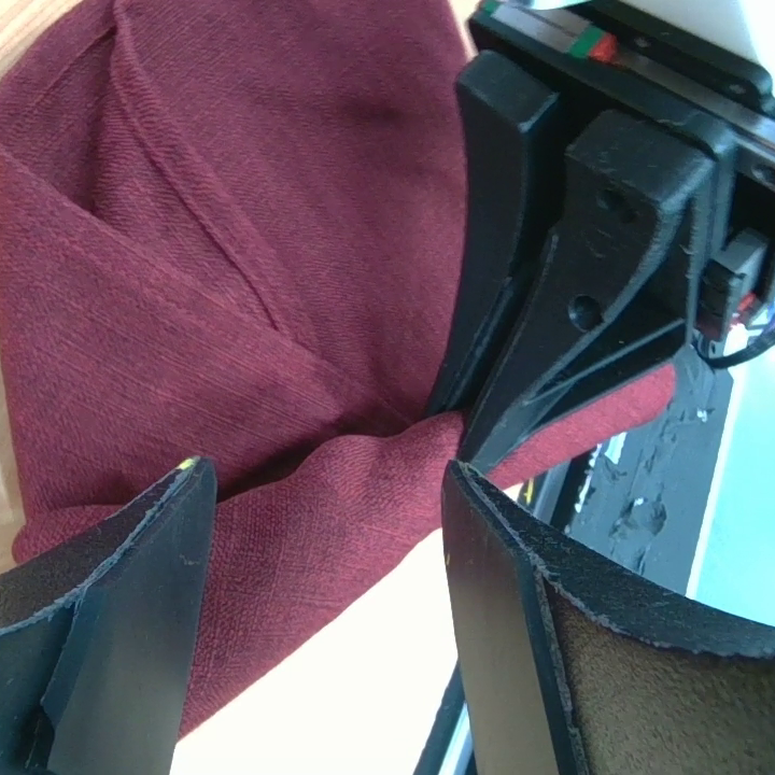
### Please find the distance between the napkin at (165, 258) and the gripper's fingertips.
7.4 cm

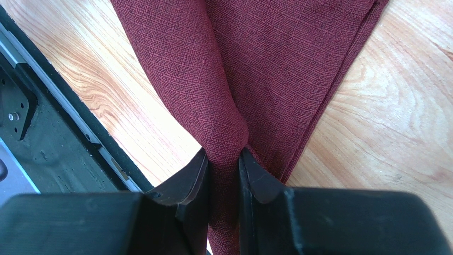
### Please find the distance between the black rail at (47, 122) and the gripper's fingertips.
22.6 cm

